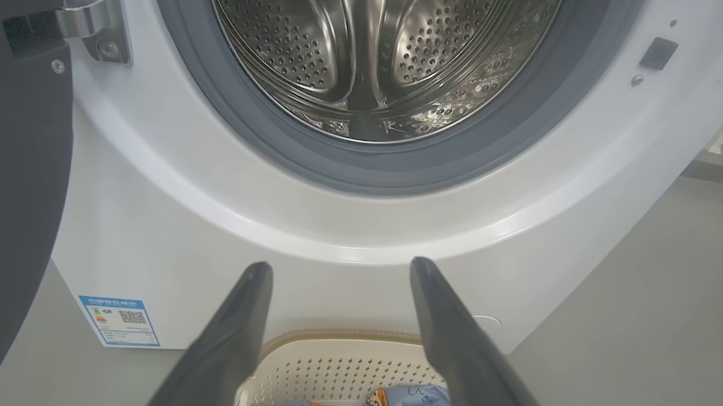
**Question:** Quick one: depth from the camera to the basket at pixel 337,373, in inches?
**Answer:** about 17 inches

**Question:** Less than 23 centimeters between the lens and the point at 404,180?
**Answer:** no

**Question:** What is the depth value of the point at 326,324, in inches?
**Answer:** about 17 inches

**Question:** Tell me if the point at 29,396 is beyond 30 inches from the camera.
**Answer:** no

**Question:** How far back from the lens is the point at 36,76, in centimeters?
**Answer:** about 19 centimeters

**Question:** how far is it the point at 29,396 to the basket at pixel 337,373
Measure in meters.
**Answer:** about 0.38 meters

